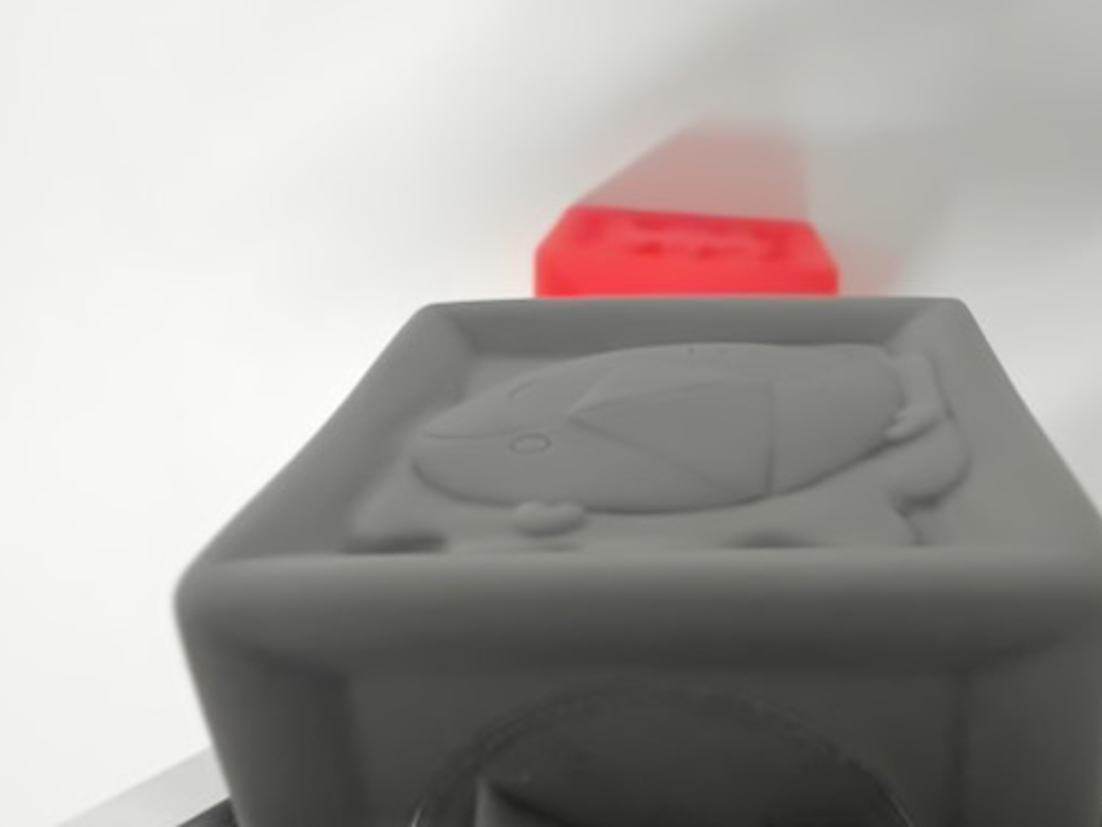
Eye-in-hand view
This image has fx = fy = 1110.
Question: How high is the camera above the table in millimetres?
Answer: It's 245 mm up.

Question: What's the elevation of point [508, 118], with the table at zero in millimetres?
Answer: It's 0 mm up.

